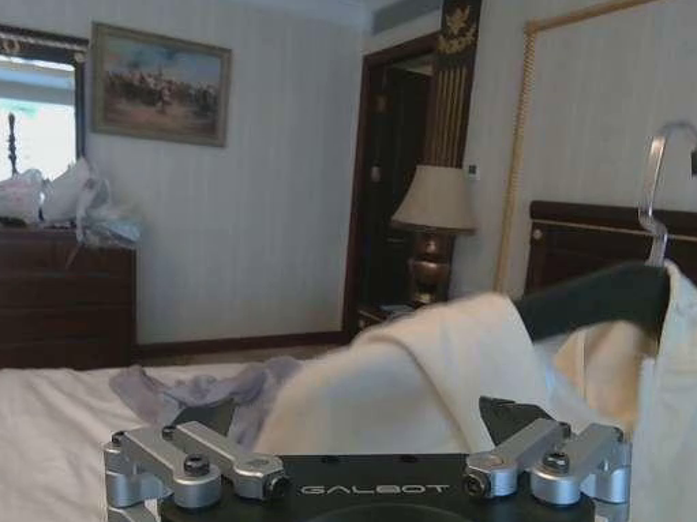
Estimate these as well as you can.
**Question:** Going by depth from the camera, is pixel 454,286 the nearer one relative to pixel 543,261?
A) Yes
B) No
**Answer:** B) No

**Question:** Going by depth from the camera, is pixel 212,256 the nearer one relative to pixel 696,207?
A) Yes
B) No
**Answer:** B) No

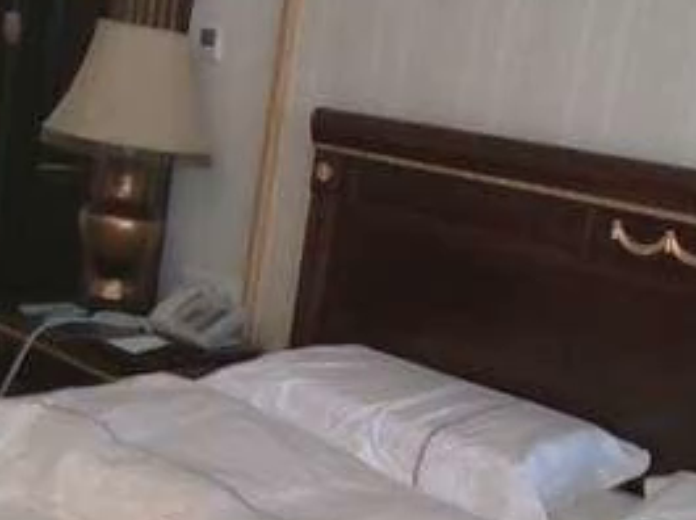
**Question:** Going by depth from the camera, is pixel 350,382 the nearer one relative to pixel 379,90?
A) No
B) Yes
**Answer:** B) Yes

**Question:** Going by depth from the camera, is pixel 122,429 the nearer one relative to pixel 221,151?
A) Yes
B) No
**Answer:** A) Yes

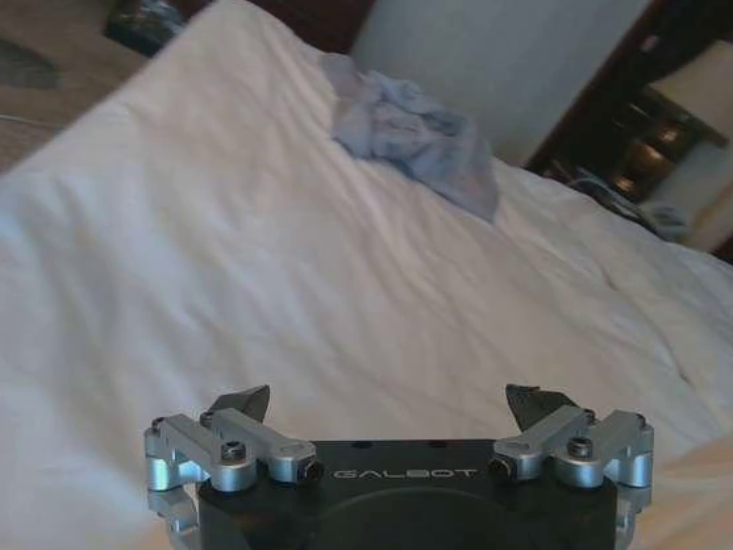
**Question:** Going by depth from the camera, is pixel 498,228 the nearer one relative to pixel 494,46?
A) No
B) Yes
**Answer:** B) Yes

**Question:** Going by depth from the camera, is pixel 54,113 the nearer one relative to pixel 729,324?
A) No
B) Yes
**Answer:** A) No

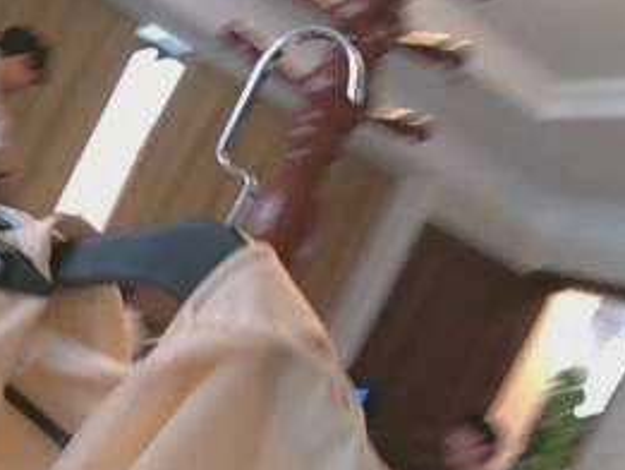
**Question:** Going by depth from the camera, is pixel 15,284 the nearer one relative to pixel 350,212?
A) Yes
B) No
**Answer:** A) Yes

